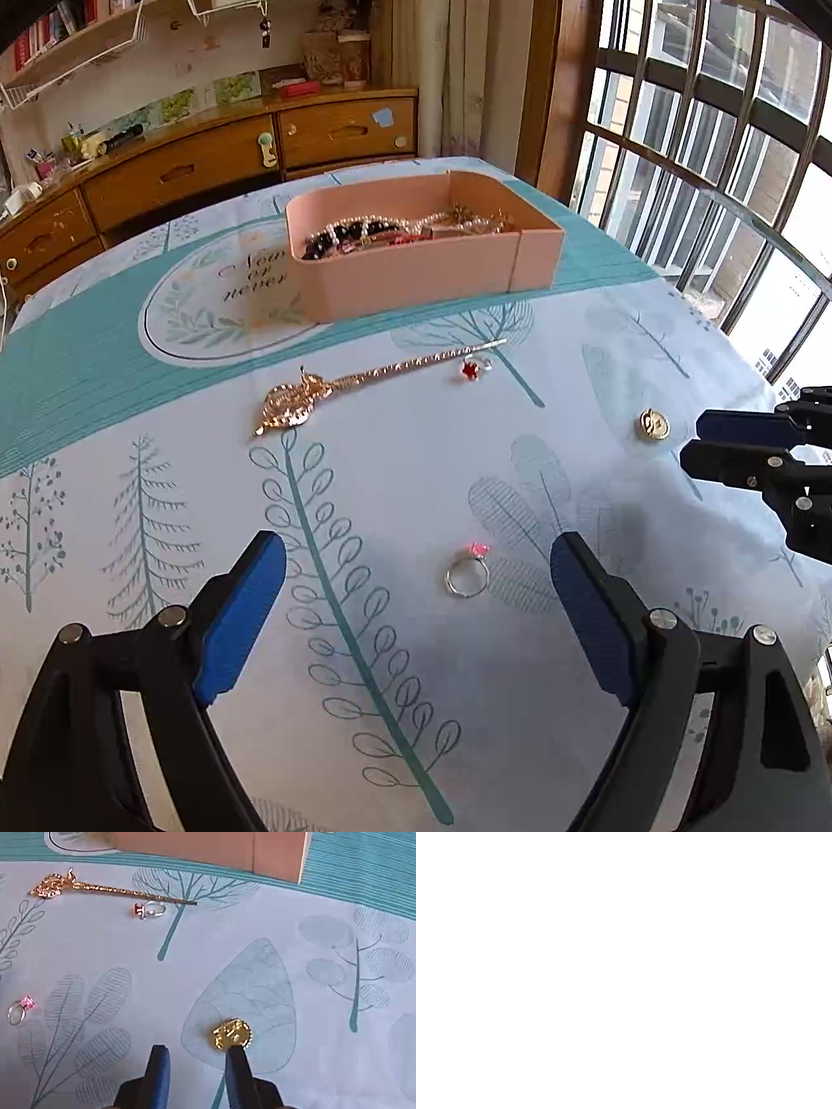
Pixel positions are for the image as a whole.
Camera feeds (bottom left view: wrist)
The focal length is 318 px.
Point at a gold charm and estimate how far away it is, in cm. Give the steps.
Location: (230, 1032)
Opposite edges: (211, 1039), (250, 1030)
Size in the image = √((250 − 211)² + (1039 − 1030)²) = 40 px
Real size ≈ 2.1 cm
Depth = focal length × real size ÷ size in the image = 318 × 2.1 ÷ 40 = 16.7 cm
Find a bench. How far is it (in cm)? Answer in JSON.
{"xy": [351, 977], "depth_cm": 17.5}
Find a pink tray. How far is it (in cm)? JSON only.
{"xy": [195, 843], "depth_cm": 23.4}
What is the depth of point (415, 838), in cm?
25.7
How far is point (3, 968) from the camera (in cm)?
20.7
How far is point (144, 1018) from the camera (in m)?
0.174
